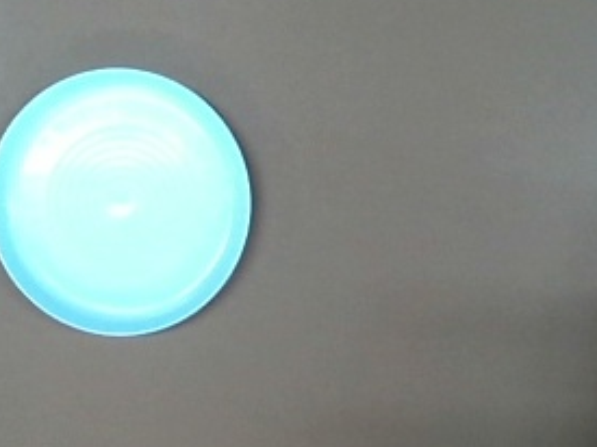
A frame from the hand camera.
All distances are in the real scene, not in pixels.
point (98,330) ↔ point (559,270) distance - 33 cm.
camera range to point (302,294) - 61 cm.
point (493,22) range from camera - 61 cm.
point (559,270) depth estimate - 61 cm.
